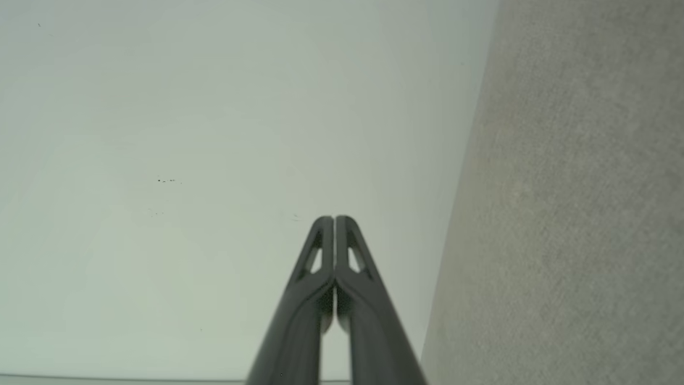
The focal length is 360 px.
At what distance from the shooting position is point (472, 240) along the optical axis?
0.331 metres

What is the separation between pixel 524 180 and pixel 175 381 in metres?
0.895

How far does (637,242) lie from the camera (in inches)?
6.09

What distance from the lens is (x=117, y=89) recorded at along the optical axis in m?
0.519

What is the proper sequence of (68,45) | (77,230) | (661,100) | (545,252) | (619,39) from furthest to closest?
(77,230)
(68,45)
(545,252)
(619,39)
(661,100)

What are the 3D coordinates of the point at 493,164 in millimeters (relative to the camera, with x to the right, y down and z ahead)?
(123, -22, 291)

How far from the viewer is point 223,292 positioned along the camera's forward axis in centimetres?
69.5

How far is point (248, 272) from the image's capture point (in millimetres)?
678

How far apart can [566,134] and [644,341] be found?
111mm

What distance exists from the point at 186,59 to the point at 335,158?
10.34 inches

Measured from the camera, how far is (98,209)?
23.69 inches

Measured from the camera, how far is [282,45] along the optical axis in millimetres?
504

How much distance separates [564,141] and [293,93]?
0.401 meters

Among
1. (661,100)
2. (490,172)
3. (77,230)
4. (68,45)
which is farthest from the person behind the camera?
(77,230)

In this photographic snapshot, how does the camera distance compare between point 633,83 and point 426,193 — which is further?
point 426,193

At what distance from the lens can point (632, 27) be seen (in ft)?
0.521

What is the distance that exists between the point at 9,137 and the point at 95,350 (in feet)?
1.604

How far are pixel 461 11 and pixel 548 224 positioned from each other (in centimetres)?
38.9

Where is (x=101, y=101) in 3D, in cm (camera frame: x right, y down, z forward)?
(-36.7, -13.9, 52.5)

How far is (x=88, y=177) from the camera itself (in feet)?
1.889

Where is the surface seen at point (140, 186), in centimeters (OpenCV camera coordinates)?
(-34.4, -1.0, 58.8)

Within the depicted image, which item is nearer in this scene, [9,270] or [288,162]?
[288,162]
